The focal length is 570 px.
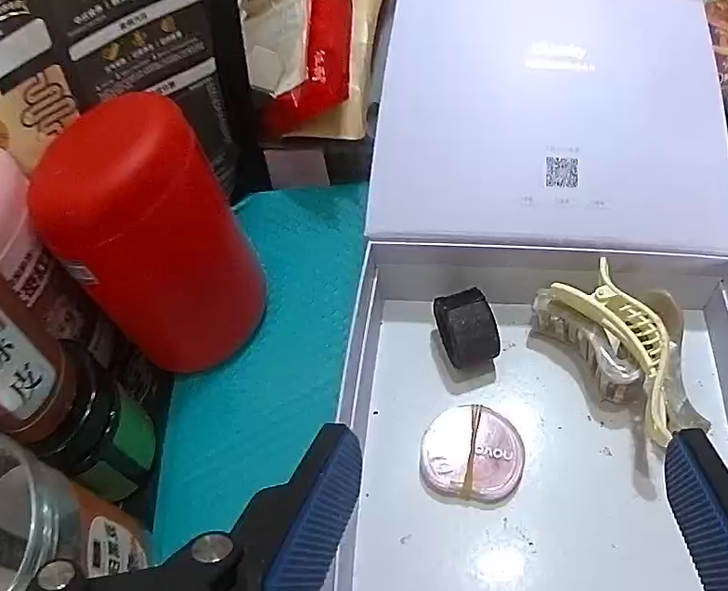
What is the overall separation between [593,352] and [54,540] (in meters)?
0.292

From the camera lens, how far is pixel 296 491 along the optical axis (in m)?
0.098

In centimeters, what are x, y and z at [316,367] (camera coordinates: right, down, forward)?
(-3.0, 4.4, 34.8)

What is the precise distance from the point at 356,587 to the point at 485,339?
15.0cm

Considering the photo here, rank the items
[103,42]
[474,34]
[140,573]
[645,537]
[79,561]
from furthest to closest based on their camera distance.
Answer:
[474,34]
[103,42]
[645,537]
[79,561]
[140,573]

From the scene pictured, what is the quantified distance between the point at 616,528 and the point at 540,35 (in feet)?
1.003

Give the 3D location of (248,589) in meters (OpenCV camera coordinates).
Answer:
(-0.019, 0.042, 0.075)

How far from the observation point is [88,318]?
1.108ft

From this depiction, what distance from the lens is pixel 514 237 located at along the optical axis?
1.012ft

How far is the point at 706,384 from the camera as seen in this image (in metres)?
0.296

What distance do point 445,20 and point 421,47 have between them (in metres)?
0.028

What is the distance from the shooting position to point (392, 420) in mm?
318

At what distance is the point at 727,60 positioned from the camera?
375 mm

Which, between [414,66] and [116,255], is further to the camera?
[414,66]

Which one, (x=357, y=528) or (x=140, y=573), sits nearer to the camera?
(x=140, y=573)

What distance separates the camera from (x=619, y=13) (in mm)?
327

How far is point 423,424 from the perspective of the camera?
0.313 m

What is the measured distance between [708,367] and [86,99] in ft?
1.368

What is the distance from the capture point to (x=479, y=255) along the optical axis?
1.044ft

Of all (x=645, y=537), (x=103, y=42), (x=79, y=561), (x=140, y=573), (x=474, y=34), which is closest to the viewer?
(x=140, y=573)

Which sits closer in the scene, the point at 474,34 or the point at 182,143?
the point at 182,143

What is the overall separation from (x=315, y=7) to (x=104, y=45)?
154mm

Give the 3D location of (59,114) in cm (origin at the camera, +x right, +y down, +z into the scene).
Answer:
(-19.4, -10.6, 30.4)
